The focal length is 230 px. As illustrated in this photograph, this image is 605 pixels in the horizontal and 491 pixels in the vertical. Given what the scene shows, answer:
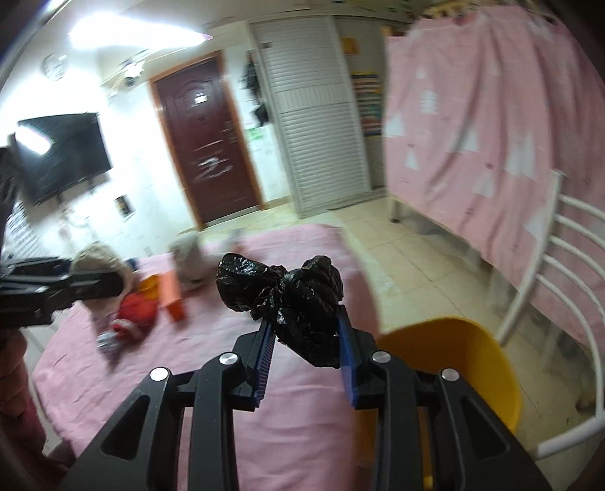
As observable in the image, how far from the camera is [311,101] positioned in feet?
5.535

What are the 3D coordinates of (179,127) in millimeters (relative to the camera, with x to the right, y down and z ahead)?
(-1389, -1458, 2021)

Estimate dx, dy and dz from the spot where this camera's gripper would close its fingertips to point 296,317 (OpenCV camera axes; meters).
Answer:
(-0.005, -0.008, -0.020)

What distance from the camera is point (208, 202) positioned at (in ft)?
8.365

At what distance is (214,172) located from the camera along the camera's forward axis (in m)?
2.398

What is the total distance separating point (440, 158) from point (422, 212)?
0.399 meters

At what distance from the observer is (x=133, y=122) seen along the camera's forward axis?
5.617ft

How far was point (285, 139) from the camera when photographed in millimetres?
1823

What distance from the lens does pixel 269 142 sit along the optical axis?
91.61 inches

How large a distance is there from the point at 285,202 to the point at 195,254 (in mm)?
2551

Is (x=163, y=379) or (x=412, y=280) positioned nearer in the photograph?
(x=163, y=379)

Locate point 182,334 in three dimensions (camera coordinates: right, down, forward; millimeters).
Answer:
(-133, 84, 220)

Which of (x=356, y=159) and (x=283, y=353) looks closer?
(x=283, y=353)

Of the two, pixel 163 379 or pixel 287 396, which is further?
pixel 287 396

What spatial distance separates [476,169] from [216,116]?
2461 mm

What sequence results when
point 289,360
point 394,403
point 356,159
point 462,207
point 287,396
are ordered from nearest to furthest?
point 394,403
point 287,396
point 289,360
point 462,207
point 356,159

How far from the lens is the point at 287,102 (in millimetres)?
1654

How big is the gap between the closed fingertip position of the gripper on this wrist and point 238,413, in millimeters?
91

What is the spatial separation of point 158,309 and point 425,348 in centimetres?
39.6

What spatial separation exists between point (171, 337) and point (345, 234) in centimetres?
170.4

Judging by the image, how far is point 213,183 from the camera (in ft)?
8.071

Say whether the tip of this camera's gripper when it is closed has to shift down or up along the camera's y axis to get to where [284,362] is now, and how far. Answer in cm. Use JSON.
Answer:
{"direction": "down", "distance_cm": 4.6}

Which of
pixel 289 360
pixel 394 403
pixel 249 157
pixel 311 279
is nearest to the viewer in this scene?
pixel 394 403

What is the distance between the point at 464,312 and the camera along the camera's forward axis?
94.3 cm

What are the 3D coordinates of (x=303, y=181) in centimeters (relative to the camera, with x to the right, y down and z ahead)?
(0.0, -70.3, 206.0)

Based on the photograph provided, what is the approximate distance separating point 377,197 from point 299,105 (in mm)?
1207

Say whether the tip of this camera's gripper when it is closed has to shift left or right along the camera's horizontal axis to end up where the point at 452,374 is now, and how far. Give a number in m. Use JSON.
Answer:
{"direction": "right", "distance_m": 0.052}
